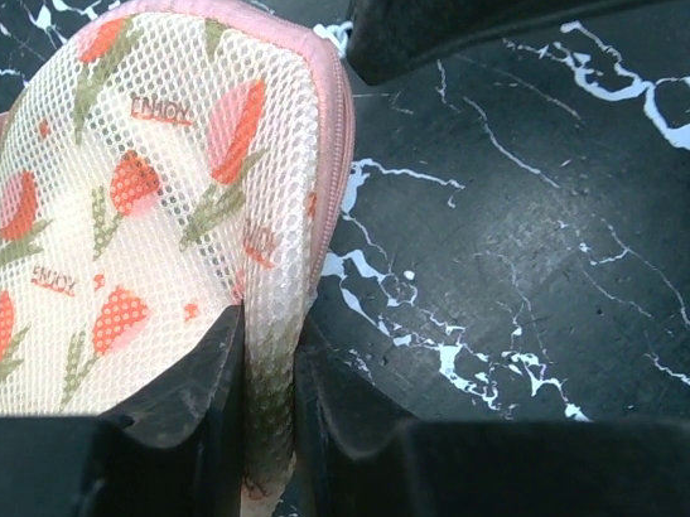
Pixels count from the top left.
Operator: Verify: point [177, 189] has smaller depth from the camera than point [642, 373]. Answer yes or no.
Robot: Yes
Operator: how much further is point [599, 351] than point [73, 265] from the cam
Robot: Approximately 7.5 cm
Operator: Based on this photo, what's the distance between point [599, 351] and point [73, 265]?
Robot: Approximately 21.1 cm
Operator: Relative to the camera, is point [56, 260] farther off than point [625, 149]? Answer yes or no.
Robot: No
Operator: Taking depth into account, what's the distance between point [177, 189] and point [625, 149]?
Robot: Approximately 18.6 cm
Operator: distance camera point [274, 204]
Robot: Approximately 12.4 cm
